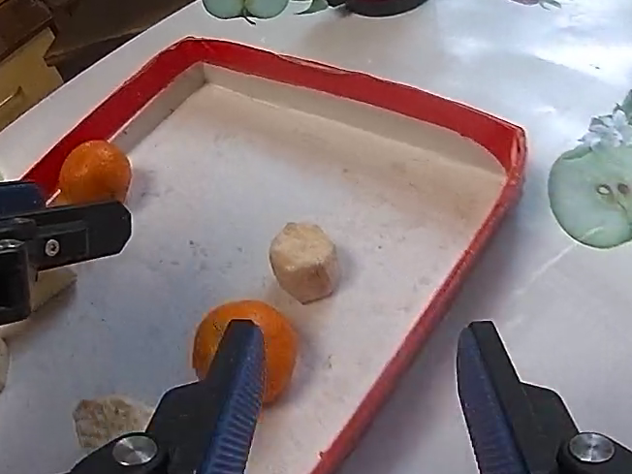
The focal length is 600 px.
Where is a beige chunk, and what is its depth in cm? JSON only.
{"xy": [305, 266], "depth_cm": 20.8}
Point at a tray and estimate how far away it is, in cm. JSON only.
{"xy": [241, 142], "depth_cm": 28.8}
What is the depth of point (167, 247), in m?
0.251
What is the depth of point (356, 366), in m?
0.198
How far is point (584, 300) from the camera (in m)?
0.198
